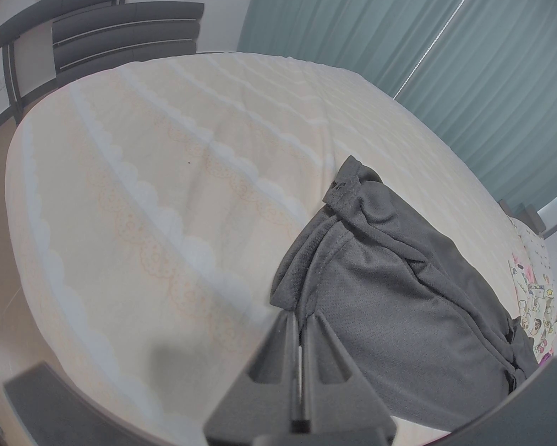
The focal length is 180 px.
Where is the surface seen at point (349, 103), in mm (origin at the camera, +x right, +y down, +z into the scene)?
(170, -296, 381)

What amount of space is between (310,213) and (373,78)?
1.596 meters

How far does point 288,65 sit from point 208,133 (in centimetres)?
44.4

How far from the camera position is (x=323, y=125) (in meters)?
0.235

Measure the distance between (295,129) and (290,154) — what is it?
2.23 inches

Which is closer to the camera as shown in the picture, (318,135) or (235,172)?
(235,172)

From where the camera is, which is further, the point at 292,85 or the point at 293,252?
the point at 292,85

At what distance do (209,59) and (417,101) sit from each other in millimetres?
1479

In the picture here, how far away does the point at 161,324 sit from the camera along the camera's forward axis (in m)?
0.077

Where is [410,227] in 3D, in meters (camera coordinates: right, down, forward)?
(0.131, 0.006, 0.156)

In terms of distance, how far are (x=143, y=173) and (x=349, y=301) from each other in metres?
0.172

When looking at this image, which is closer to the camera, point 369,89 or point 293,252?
point 293,252

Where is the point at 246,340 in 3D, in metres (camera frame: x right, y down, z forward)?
(-0.018, 0.061, 0.087)

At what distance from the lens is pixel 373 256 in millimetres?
128

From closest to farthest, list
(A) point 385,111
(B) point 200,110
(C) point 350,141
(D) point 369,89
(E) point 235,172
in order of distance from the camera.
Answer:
(E) point 235,172, (B) point 200,110, (C) point 350,141, (A) point 385,111, (D) point 369,89

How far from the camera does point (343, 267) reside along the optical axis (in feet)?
0.392

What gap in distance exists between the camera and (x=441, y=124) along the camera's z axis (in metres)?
0.952

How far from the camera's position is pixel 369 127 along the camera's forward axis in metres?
0.319

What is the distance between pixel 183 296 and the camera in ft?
0.292

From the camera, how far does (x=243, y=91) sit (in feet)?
0.793

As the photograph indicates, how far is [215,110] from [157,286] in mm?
194

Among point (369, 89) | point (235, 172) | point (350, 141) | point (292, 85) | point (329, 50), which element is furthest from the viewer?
point (329, 50)

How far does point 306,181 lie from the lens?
0.554 feet
